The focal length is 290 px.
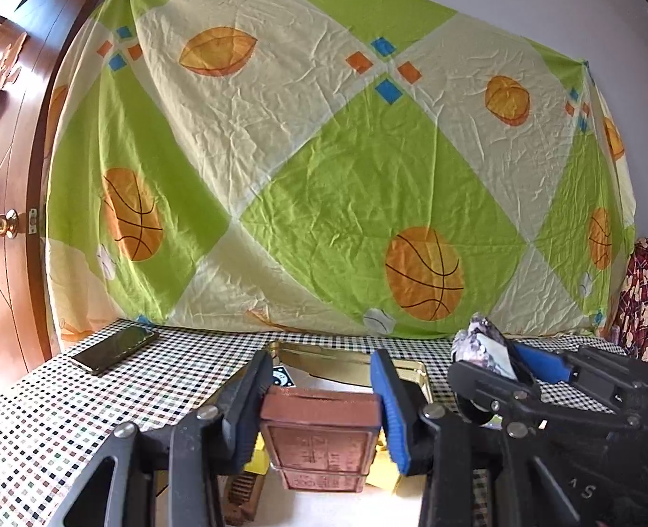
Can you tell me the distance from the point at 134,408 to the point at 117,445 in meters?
0.263

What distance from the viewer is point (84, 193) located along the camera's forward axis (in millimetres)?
397

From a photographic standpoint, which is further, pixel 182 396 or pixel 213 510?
pixel 182 396

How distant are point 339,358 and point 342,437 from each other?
0.267 m

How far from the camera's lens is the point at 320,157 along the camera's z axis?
42.2 cm

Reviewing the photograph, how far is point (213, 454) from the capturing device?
6.1 centimetres

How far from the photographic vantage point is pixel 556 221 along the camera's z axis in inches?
18.49

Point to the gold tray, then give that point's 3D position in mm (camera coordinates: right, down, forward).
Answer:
(353, 368), at (37, 129, 339)

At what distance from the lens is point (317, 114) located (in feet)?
1.352

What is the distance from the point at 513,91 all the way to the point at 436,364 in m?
0.576

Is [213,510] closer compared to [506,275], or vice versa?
[213,510]

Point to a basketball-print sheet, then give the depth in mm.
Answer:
(329, 175), 428 mm

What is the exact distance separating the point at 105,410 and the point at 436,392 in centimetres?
41.2

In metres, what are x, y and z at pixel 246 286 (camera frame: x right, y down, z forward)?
(-0.130, 0.038, 0.467)

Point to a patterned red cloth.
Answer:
(641, 302)

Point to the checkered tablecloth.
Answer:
[48, 414]

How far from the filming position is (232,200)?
434 millimetres

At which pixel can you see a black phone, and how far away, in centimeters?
[116, 343], 36.0 centimeters

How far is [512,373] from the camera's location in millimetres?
114

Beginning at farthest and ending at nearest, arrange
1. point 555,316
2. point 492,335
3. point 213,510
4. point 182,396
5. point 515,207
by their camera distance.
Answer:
1. point 555,316
2. point 515,207
3. point 182,396
4. point 492,335
5. point 213,510

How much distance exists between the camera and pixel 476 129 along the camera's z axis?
0.435 meters

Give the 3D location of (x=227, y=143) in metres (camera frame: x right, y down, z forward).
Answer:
(-0.151, -0.190, 0.408)

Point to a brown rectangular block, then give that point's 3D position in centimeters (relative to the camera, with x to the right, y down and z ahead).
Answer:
(320,433), at (-0.1, 5.6, 8.3)
